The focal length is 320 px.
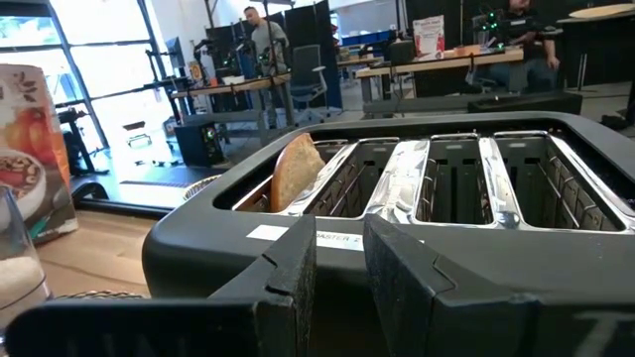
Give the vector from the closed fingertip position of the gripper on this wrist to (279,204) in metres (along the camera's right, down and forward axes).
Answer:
(-0.031, -0.003, 0.084)

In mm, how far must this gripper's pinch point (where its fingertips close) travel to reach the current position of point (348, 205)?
113

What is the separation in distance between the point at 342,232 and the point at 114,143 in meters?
4.208

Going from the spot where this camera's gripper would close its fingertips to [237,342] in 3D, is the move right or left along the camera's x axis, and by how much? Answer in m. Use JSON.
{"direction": "left", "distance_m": 0.019}

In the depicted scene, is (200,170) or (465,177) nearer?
(465,177)

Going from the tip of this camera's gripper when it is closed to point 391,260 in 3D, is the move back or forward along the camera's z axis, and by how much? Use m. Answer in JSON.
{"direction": "back", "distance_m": 0.030}

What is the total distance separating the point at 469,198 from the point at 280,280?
0.677 feet

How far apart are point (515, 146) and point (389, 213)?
137 millimetres

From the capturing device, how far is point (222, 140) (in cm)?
378.2

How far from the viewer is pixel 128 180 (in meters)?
2.875

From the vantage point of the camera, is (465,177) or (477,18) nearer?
(465,177)

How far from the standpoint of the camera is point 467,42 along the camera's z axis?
2.318m

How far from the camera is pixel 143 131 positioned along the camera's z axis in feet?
11.936

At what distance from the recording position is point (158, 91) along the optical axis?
368.3 centimetres

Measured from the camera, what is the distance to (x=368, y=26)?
3623mm

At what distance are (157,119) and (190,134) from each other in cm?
105.8

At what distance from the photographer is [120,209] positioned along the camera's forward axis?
0.594m

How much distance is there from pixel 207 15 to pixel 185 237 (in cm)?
388.3

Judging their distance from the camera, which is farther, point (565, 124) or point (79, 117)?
point (79, 117)

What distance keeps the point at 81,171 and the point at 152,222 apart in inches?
130.04

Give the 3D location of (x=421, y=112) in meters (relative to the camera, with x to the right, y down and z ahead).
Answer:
(0.823, -0.501, 2.423)

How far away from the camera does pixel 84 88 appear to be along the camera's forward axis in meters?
3.476

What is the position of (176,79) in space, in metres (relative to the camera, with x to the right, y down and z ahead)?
(-1.308, -0.946, 3.049)

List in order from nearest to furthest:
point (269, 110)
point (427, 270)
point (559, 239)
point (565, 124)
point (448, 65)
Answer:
1. point (427, 270)
2. point (559, 239)
3. point (565, 124)
4. point (448, 65)
5. point (269, 110)

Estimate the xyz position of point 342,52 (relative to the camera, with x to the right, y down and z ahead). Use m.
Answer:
(0.338, -1.421, 3.585)

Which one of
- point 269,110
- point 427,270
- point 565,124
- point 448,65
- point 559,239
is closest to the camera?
point 427,270

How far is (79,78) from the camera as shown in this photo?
3444 millimetres
